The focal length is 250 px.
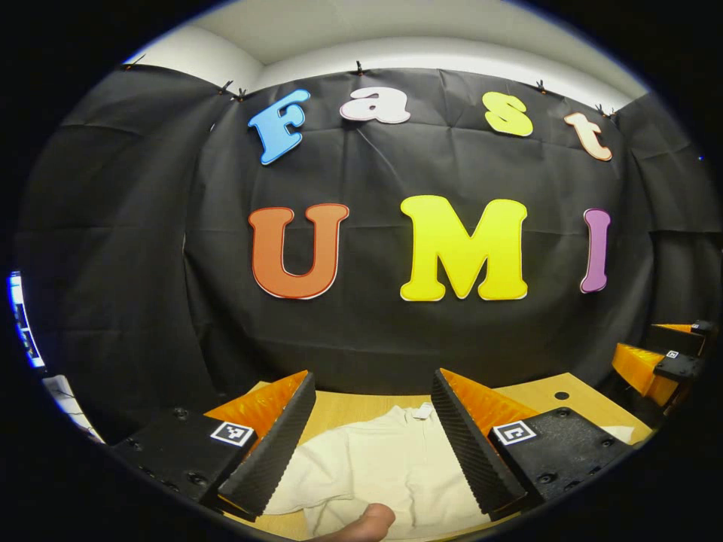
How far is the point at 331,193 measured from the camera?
2.066 feet

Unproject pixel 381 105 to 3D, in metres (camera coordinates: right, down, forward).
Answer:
(0.051, -0.614, 0.609)

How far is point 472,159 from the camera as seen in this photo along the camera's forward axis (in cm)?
56.0

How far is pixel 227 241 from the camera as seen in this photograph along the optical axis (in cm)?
65.7

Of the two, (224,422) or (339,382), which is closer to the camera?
(224,422)

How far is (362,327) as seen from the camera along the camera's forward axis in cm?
61.1

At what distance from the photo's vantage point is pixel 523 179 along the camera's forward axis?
53.2 centimetres

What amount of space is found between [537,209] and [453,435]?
2.263 ft

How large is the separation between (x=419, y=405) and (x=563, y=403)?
0.465 m

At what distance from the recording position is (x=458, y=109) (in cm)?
57.0

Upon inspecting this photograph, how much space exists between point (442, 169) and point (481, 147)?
0.169 m

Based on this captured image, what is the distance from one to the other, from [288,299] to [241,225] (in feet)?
0.990

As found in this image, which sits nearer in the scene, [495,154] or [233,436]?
[233,436]

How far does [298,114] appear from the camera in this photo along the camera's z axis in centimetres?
64.1

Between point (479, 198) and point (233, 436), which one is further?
point (479, 198)

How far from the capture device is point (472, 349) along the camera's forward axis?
1.863 feet

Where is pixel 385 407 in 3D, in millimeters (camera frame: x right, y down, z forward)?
(60, 420, 553)

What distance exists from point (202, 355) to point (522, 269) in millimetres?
1070

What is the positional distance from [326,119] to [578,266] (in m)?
0.946

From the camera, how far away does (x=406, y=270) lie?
58.8 cm

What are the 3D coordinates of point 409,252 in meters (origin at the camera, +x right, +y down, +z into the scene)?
(0.118, -0.053, 0.587)
